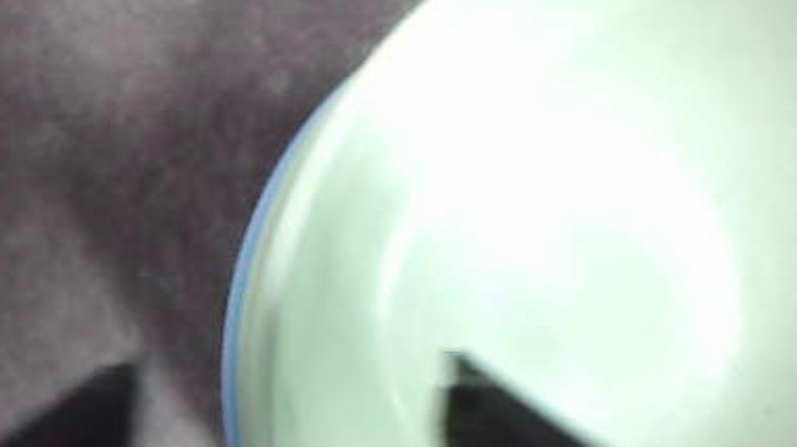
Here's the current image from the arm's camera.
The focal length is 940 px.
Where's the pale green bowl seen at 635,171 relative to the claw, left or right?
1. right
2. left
1. right
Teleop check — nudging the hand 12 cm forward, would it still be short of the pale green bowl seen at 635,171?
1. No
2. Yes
1. No
